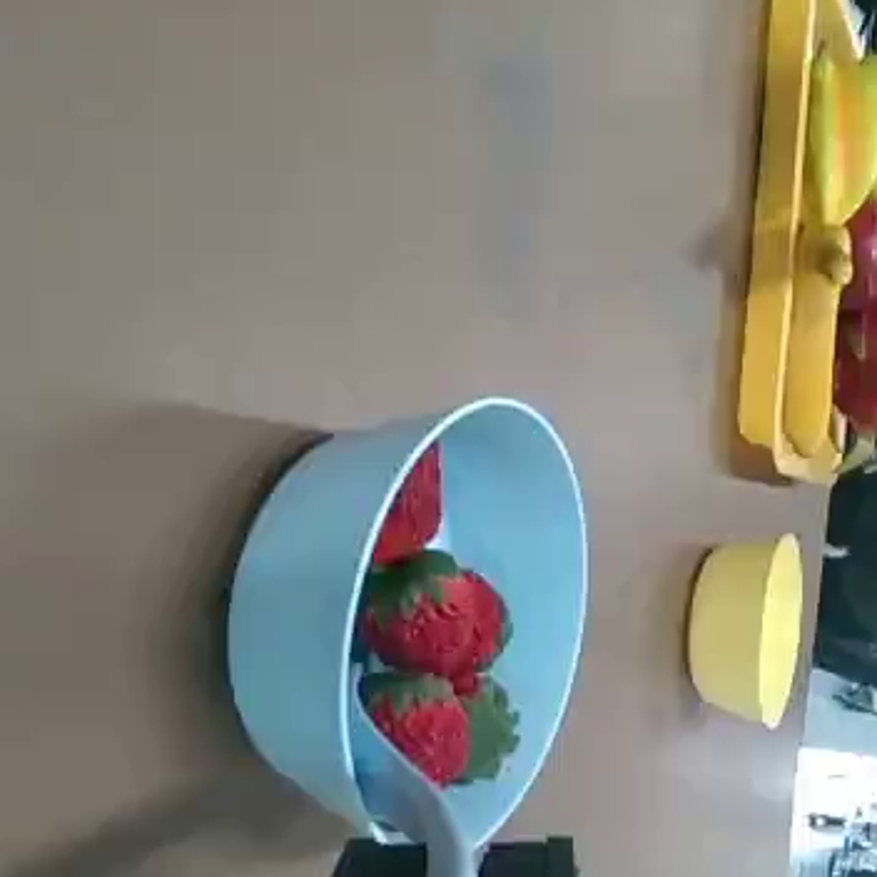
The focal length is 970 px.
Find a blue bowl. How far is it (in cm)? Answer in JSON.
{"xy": [300, 673], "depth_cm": 20.5}
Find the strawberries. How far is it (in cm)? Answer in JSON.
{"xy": [429, 616], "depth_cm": 24.6}
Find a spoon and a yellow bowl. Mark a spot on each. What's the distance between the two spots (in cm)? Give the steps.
Spoon: at (447, 863), depth ≈ 13.8 cm
Yellow bowl: at (741, 626), depth ≈ 54.3 cm
Gap in the image plane ≈ 13.6 cm
Depth gap = 54.3 - 13.8 = 40.5 cm
Total distance = √(gap in the image plane² + depth gap²) = √(13.6² + 40.5²) = 42.7 cm
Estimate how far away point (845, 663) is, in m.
1.418
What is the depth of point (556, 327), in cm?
37.8
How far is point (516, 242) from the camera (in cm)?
34.2
